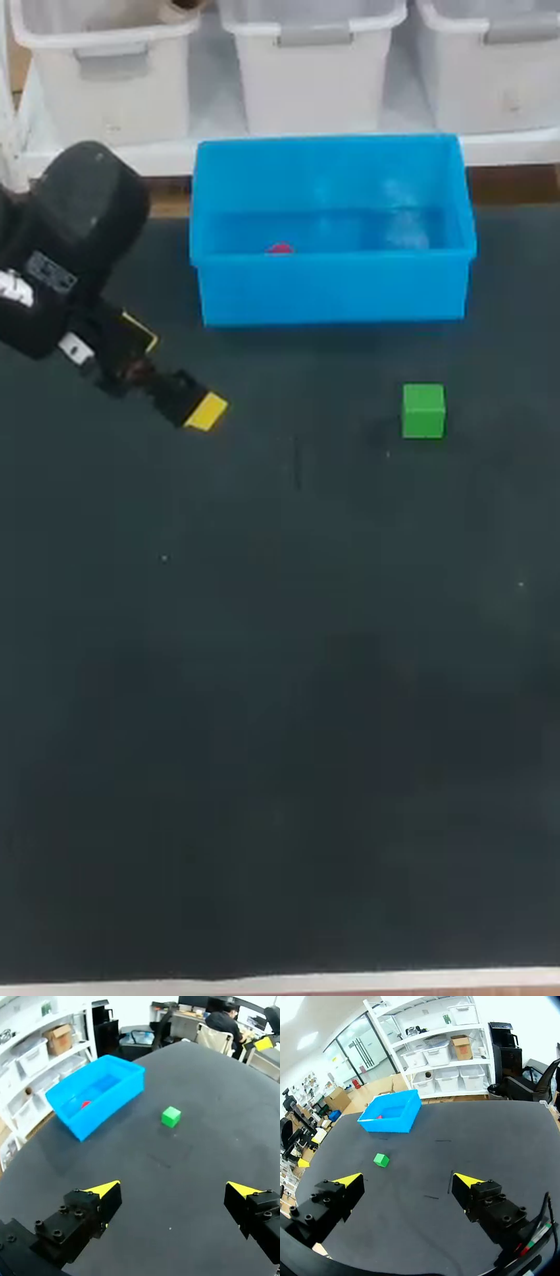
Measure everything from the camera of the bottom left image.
Please report the distance between the lens and the surface at <139, 1247>. Answer: 18 centimeters.
Is the surface at <137, 1194> nearer to the camera than the surface at <107, 1089>, or the other way round? Answer: The surface at <137, 1194>.
For this image, is the surface at <192, 1081> less than 60 centimeters away from the camera? Answer: Yep.
